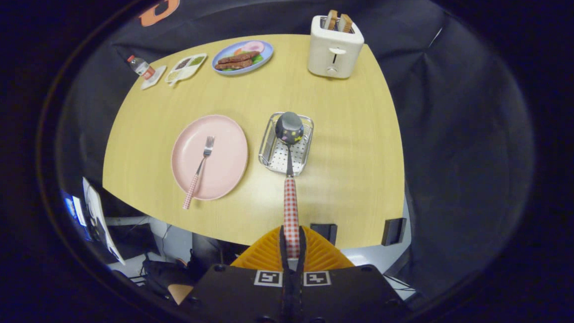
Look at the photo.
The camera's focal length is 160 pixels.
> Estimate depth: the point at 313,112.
About 36.4 cm
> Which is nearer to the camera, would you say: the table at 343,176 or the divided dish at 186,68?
The table
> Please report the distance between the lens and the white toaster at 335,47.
About 25.8 cm
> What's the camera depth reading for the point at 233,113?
About 37.4 cm
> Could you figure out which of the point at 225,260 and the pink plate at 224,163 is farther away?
The point at 225,260
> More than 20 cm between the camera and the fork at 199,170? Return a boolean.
True
